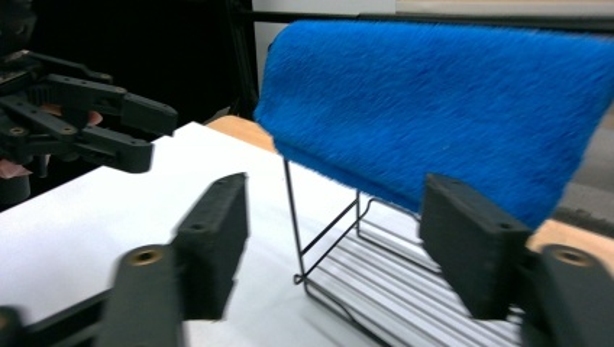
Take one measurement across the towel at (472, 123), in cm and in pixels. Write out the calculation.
Real span ≈ 16.1 cm
Edges: (258, 101), (589, 135)
Apparent span = √((589 − 258)² + (135 − 101)²) = 333 px
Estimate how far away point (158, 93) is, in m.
1.47
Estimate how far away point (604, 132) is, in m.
1.62
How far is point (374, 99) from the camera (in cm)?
15.3
